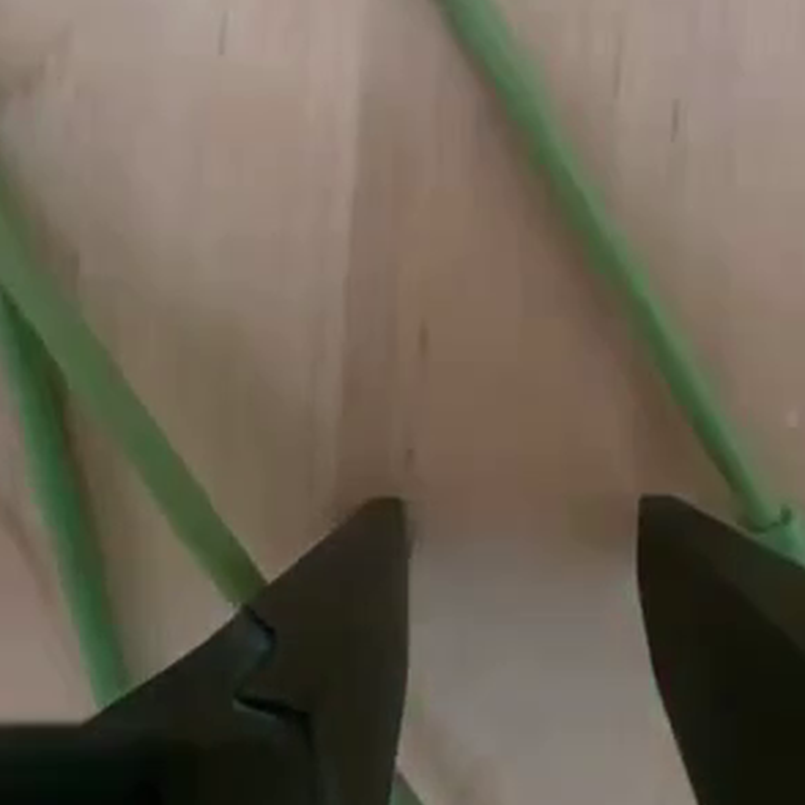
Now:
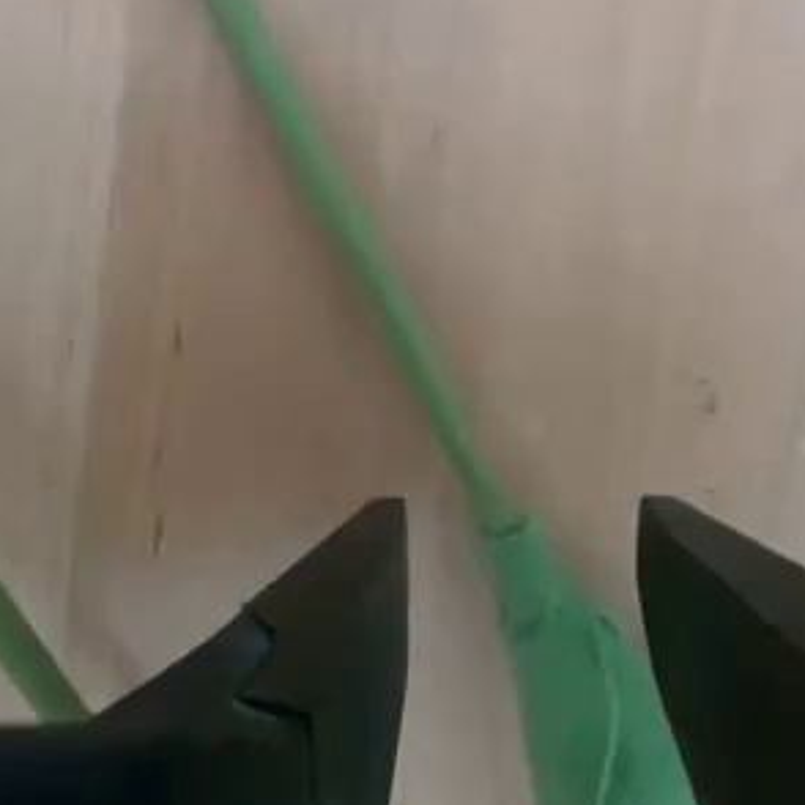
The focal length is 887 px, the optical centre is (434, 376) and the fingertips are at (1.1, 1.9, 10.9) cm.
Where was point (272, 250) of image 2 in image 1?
[514, 247]
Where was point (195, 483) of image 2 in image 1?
[448, 483]
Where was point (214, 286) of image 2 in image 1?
[458, 286]
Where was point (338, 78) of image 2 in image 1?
[574, 72]
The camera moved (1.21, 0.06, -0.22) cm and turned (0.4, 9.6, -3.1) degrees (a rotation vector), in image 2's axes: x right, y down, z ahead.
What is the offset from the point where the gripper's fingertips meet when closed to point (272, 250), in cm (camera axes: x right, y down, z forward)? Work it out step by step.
Match in image 1: (514, 247)
Lens distortion: small
With the camera's turn undone = (514, 247) rotated by (-0.4, -9.6, 3.1) degrees = (372, 254)
Disparity in x = 372 - 272 = 100 px
Pixels from centre = 372 - 434 = -62 px
Depth = (focal length * move right - pixels from centre * move ahead) / disparity = (887 * 1.21 - (-62) * (-0.22)) / 100 = (1073.27 - 13.64) / 100 = 1059.63 / 100 = 10.6 cm
Right of the camera = (x - centre x) * depth / focal length = (272 - 434) * 10.6 / 887 = -1.9 cm
Down from the camera = (y - centre y) * depth / focal length = (250 - 376) * 10.6 / 887 = -1.5 cm
From the fingertips = (right, down, depth) - fingertips = (-1.9, -1.5, 10.6) - (1.1, 1.9, 10.9) = (-3.0, -3.4, -0.3) cm
Between the fingers? no
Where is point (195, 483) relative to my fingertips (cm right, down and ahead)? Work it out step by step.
Match in image 1: (448, 483)
Lens distortion: small
With the camera's turn undone = (448, 483) rotated by (-0.4, -9.6, 3.1) degrees = (292, 487)
Disparity in x = 292 - 195 = 97 px
Pixels from centre = 292 - 434 = -142 px
Depth = (focal length * move right - pixels from centre * move ahead) / disparity = (887 * 1.21 - (-142) * (-0.22)) / 97 = (1073.27 - 31.24) / 97 = 1042.03 / 97 = 10.7 cm
Right of the camera = (x - centre x) * depth / focal length = (195 - 434) * 10.7 / 887 = -2.9 cm
Down from the camera = (y - centre y) * depth / focal length = (483 - 376) * 10.7 / 887 = 1.3 cm
From the fingertips = (right, down, depth) - fingertips = (-2.9, 1.3, 10.7) - (1.1, 1.9, 10.9) = (-4.0, -0.6, -0.2) cm
Between the fingers? maybe
